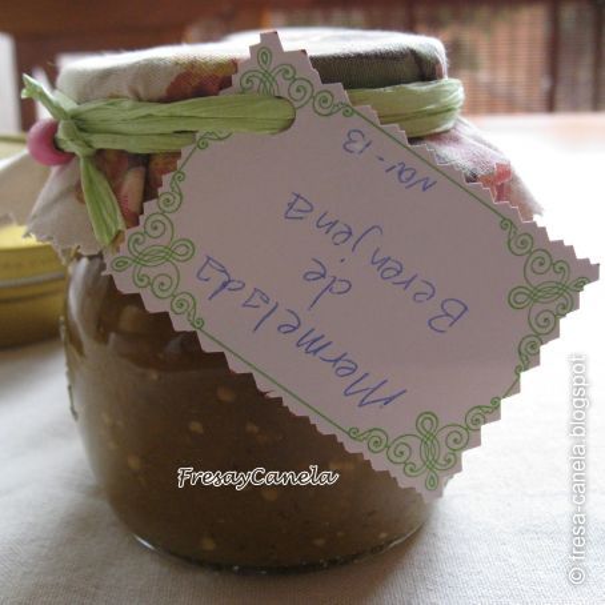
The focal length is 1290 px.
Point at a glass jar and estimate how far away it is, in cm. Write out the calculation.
Location: (199, 389)
Edge pixels: (211, 561), (251, 37)
Apparent size = √((251 - 211)² + (561 - 37)²) = 526 px
Actual size ≈ 10.0 cm
Distance from the camera = focal length × actual size / apparent size = 1290 × 10.0 / 526 = 24.5 cm
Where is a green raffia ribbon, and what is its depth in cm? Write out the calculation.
Location: (213, 116)
Edge pixels: (57, 144), (461, 96)
Apparent size = √((461 - 57)² + (144 - 96)²) = 407 px
Actual size ≈ 7.3 cm
Distance from the camera = focal length × actual size / apparent size = 1290 × 7.3 / 407 = 23.1 cm
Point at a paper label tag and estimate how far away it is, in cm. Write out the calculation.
Location: (351, 273)
Edge pixels: (179, 165), (519, 381)
Apparent size = √((519 - 179)² + (381 - 165)²) = 403 px
Actual size ≈ 7.1 cm
Distance from the camera = focal length × actual size / apparent size = 1290 × 7.1 / 403 = 22.7 cm
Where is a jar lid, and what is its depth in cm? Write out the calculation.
Location: (228, 52)
Edge pixels: (57, 79), (444, 49)
Apparent size = √((444 - 57)² + (79 - 49)²) = 388 px
Actual size ≈ 7.0 cm
Distance from the camera = focal length × actual size / apparent size = 1290 × 7.0 / 388 = 23.3 cm
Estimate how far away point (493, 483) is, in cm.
28.7
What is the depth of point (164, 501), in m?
0.252
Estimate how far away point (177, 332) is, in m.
0.235
